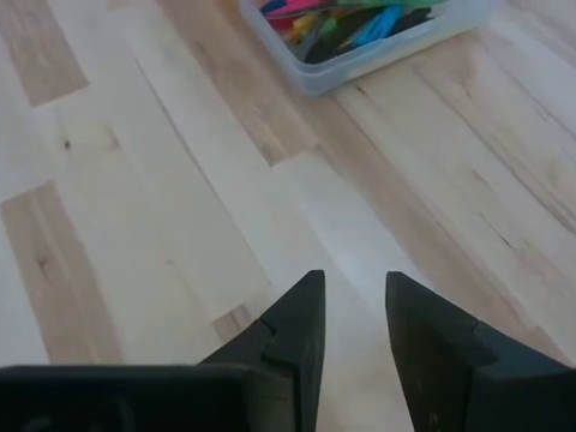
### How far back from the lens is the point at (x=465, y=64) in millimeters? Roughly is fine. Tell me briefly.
Depth: 337 mm.

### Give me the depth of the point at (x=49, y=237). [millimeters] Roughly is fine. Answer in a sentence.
The camera is 276 mm from the point at (x=49, y=237).

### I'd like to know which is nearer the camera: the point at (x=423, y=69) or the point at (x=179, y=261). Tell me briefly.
Closer: the point at (x=179, y=261)

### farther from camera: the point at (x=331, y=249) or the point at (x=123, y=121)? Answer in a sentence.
The point at (x=123, y=121) is the more distant one.

